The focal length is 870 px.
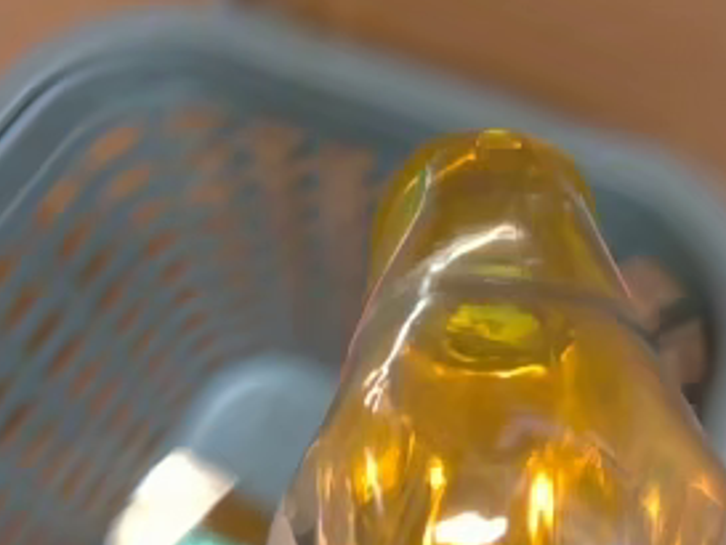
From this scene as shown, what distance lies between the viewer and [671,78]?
19.78 inches

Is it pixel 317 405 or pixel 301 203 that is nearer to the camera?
pixel 301 203

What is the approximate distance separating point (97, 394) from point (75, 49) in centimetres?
17.4

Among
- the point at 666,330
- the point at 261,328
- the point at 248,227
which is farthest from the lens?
the point at 261,328

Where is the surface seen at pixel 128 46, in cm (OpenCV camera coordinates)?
(-9.2, -9.1, 36.4)

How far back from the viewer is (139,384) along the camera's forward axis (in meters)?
0.48

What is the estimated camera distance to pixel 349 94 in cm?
34.7

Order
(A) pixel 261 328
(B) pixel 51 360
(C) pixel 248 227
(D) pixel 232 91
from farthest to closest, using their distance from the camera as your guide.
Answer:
(A) pixel 261 328, (C) pixel 248 227, (B) pixel 51 360, (D) pixel 232 91

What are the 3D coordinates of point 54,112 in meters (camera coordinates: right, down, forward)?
(-0.119, -0.063, 0.359)

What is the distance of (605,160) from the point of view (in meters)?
0.31

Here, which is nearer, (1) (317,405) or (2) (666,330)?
(2) (666,330)

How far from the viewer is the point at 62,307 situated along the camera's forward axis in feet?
1.32

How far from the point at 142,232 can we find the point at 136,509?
0.17 metres

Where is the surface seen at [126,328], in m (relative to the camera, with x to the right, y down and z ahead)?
(-0.115, 0.028, 0.451)

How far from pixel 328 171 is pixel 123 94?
9.0 cm

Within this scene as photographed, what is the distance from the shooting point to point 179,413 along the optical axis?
526mm

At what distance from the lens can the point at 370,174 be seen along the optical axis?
378 millimetres

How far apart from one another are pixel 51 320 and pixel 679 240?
26.9 cm

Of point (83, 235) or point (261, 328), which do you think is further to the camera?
point (261, 328)

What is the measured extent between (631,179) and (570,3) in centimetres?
23.2

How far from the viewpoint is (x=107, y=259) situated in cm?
41.7

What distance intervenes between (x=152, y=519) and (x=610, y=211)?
12.20 inches

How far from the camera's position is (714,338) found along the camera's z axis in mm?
290
